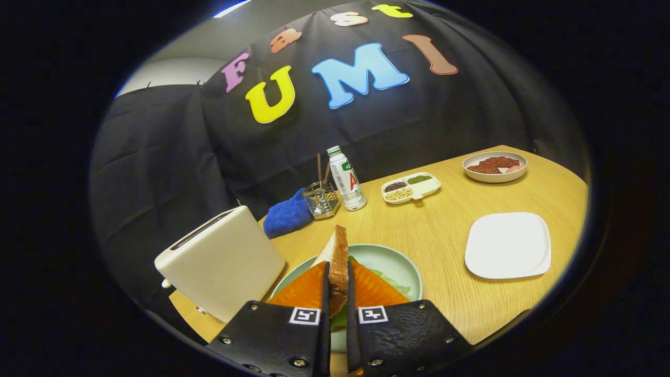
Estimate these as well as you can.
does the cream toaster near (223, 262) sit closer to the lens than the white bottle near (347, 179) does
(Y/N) Y
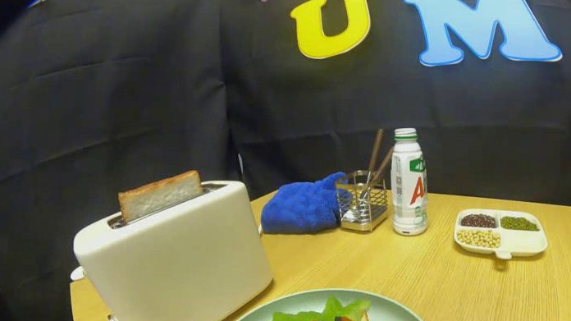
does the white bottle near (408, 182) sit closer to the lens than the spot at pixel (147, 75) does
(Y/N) Y
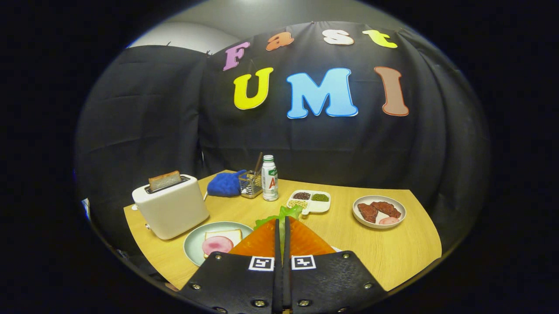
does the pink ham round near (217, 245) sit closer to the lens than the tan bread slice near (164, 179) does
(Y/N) Y
